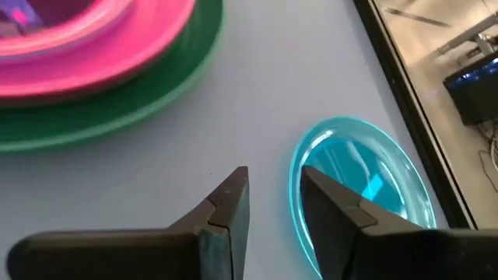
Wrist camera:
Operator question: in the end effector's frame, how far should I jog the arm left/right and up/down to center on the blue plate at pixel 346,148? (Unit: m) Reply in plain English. To line the gripper up with the blue plate at pixel 346,148 in its own frame, it should move 0.080 m to the right and 0.035 m down.
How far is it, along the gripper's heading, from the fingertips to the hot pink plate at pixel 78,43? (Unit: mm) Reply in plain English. The forward distance from the fingertips along the tool axis to the hot pink plate at pixel 78,43 is 34 mm.
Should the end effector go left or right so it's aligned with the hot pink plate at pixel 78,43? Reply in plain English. To bring the tool in line with the hot pink plate at pixel 78,43, nudge it left.
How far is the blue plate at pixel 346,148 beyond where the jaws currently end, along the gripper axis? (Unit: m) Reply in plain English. The forward offset of the blue plate at pixel 346,148 from the gripper's fingertips along the gripper's axis is 0.126 m.
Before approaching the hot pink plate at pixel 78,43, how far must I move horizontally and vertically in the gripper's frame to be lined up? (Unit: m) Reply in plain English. To center the hot pink plate at pixel 78,43 on the tool axis, the gripper moves 0.094 m to the left and 0.057 m up.
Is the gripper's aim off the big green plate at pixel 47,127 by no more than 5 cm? no
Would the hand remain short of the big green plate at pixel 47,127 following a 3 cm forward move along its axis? no
